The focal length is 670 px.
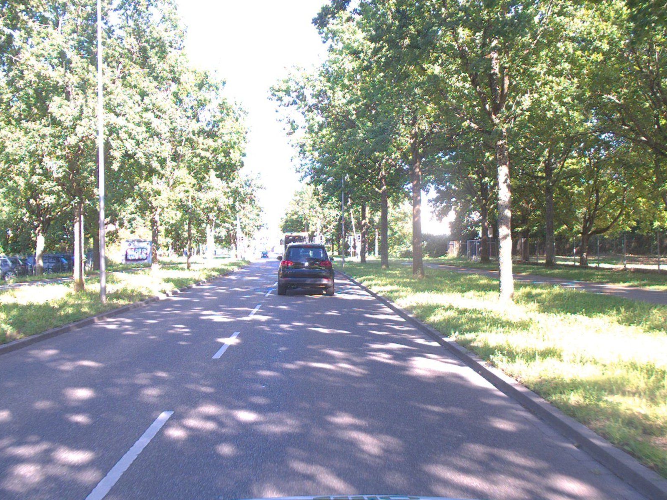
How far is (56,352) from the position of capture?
10621mm

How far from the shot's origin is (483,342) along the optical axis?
9.95 m

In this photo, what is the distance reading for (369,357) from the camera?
9508 millimetres

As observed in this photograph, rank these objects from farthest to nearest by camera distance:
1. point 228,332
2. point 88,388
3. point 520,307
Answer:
point 520,307
point 228,332
point 88,388

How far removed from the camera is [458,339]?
1065cm

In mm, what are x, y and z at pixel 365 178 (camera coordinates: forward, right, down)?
(41327, 1995, -4198)

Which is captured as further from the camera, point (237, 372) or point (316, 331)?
point (316, 331)

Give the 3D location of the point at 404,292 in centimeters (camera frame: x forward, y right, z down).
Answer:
(1972, 208, 118)

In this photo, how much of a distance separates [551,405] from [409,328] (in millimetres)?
6723

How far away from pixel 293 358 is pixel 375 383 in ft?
6.57

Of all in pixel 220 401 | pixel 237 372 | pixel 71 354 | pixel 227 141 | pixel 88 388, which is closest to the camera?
pixel 220 401

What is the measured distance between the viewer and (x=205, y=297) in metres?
21.3

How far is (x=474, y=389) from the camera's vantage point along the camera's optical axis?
24.0 ft

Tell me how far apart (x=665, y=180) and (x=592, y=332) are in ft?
65.0

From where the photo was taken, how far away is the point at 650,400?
585cm

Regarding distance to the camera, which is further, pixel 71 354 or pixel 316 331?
pixel 316 331

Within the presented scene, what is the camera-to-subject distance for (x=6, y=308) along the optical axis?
16692mm

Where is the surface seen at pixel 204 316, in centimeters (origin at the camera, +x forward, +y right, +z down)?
(1552, -297, 145)

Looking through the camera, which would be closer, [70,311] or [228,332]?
[228,332]

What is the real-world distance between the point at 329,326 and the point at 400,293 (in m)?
6.03

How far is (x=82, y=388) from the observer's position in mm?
7512

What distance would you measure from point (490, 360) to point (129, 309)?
11951mm

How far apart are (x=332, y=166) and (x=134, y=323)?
2374 cm
